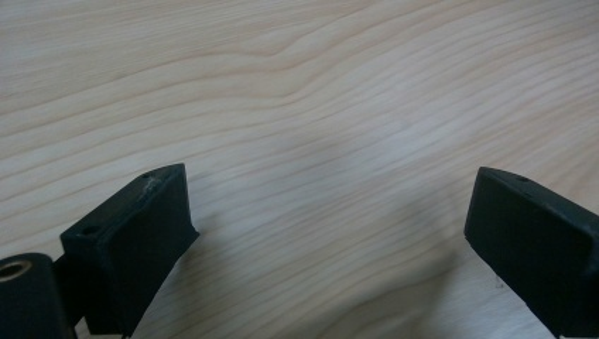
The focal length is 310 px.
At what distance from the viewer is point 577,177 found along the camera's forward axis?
0.12 meters

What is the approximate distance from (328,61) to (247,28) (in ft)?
0.14

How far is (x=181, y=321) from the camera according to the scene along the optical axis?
3.60 inches

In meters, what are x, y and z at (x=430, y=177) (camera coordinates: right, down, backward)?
(0.049, 0.003, -0.115)

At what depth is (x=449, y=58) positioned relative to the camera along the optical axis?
5.63 inches

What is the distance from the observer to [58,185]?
0.11m

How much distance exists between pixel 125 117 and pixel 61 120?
0.03m

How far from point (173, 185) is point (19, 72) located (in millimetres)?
111

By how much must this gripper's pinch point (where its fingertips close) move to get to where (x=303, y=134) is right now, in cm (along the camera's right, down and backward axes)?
(-0.8, -2.1, -0.9)

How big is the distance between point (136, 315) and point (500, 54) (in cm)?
17.6

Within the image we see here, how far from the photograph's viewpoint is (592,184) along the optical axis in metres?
0.12

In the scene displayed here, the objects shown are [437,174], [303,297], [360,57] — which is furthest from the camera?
[360,57]

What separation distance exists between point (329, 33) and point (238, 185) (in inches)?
3.52

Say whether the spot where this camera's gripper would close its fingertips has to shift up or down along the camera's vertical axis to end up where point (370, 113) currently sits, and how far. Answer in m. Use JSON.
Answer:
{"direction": "up", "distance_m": 0.031}

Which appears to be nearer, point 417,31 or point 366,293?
point 366,293

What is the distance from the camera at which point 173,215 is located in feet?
0.27

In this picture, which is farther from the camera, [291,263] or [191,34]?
[191,34]

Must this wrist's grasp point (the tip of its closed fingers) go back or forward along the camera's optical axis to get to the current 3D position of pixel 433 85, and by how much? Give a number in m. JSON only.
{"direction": "forward", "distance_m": 0.022}

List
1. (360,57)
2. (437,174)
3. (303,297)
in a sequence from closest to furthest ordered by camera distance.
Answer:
(303,297)
(437,174)
(360,57)

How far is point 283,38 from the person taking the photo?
14.6cm

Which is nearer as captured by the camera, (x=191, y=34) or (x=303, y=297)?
(x=303, y=297)

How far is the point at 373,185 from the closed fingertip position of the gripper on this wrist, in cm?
1.8

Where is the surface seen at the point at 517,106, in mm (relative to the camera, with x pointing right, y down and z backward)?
(94, -27, -131)

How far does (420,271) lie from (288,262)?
0.141ft

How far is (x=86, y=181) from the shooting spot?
0.362ft

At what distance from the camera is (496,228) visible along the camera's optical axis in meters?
0.08

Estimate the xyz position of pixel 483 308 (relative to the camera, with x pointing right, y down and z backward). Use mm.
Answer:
(58, 43, -95)
